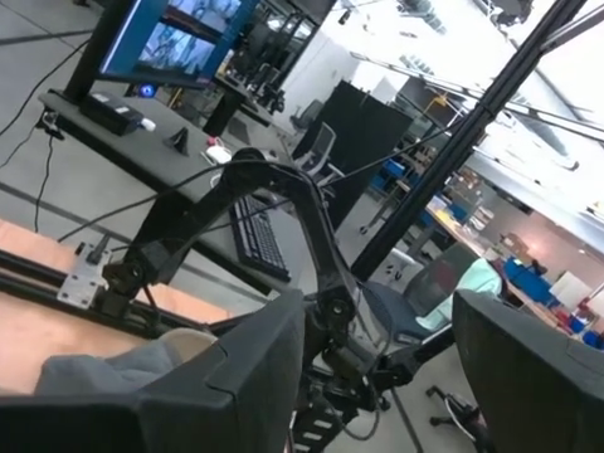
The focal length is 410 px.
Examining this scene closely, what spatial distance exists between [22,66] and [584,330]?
5.688m

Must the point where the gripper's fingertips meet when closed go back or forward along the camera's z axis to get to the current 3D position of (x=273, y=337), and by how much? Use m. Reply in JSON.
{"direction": "back", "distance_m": 0.031}

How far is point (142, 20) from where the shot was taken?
3.245 feet

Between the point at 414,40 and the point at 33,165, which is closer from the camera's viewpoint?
the point at 33,165

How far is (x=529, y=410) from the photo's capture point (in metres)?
0.067

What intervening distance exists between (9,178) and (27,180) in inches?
3.48

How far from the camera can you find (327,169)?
531.3cm

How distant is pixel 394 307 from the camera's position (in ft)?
8.786

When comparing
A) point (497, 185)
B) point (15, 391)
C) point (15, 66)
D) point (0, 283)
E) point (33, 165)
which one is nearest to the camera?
point (15, 391)

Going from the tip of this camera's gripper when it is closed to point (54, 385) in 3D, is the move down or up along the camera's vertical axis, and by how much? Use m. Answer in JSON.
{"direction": "down", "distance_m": 0.193}

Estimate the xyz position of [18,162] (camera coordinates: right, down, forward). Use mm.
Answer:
(-1733, -390, 2636)

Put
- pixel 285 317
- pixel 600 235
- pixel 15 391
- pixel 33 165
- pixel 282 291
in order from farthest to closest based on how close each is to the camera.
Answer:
pixel 600 235 → pixel 33 165 → pixel 282 291 → pixel 15 391 → pixel 285 317

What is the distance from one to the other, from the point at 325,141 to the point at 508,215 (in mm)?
2714

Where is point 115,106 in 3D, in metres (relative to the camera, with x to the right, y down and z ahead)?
(-0.479, -0.310, 1.093)

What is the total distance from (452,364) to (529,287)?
3.572 ft

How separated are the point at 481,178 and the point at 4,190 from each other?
5292mm

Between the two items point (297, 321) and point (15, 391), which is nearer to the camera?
point (297, 321)

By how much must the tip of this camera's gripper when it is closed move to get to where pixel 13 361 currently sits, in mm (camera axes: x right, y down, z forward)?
(-416, 167, 481)

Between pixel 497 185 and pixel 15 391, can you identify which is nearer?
pixel 15 391

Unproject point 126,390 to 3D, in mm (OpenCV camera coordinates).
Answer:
(-243, 229, 584)

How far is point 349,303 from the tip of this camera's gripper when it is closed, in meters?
0.526

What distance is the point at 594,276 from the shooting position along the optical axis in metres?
4.799

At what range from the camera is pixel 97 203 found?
2784 mm

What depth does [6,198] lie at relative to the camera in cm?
233.6

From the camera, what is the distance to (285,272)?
3.682 feet

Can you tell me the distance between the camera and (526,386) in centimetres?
6.8

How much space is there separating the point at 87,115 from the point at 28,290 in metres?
0.552
